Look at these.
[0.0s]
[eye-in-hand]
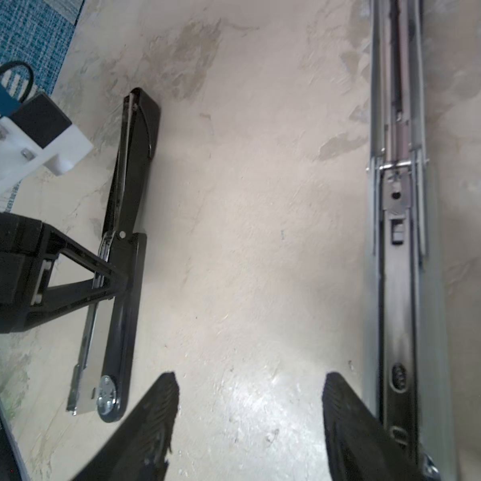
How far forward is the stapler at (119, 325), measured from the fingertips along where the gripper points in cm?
12.1 cm
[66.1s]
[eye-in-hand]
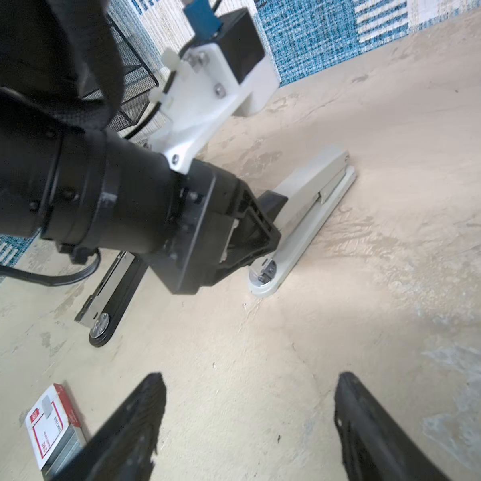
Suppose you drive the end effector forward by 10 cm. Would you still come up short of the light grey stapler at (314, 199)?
yes
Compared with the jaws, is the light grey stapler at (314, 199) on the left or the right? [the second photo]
right
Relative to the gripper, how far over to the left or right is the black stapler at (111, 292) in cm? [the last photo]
left by 16.6 cm
